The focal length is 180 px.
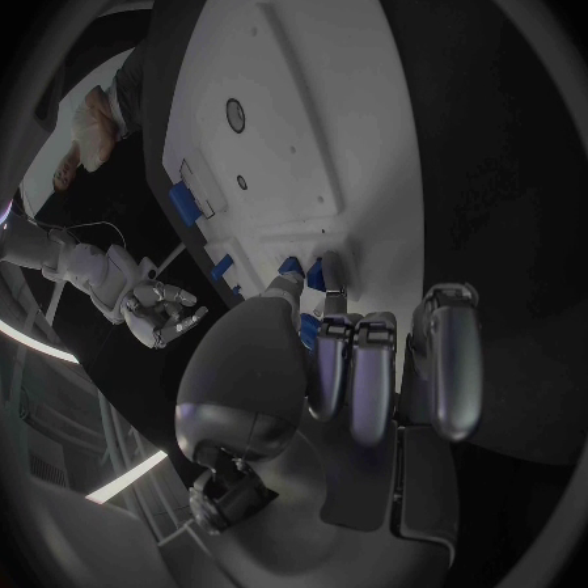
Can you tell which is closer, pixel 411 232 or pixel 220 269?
pixel 411 232

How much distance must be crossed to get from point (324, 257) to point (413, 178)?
0.242 ft

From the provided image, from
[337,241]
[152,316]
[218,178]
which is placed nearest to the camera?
[337,241]

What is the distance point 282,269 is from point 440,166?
0.134 metres

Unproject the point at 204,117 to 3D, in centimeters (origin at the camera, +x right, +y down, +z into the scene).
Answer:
(-8.0, -12.5, 11.6)

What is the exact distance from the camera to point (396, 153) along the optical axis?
6.7 centimetres

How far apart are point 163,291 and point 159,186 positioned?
1.113ft

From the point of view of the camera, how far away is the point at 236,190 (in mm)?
158

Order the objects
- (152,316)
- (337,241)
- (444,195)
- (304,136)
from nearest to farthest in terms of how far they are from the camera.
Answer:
(444,195) < (304,136) < (337,241) < (152,316)

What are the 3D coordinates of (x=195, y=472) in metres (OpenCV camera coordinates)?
(-0.843, 1.187, 1.064)

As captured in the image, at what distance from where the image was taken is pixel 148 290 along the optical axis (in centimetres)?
23.5

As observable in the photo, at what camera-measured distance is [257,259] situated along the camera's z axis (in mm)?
236

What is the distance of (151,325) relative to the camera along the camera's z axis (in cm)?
23.8

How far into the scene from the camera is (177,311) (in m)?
0.271

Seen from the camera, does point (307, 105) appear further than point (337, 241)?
No

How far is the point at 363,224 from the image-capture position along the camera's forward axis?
106 millimetres

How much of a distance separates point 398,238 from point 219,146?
15.7 cm

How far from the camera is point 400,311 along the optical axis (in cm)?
12.5

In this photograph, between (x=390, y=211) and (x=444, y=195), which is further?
(x=390, y=211)

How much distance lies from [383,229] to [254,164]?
0.100 metres

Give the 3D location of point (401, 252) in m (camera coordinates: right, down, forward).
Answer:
(0.067, -0.021, 0.097)

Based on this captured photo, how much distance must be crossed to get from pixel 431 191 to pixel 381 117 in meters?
0.039

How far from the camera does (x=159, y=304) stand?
0.851 ft
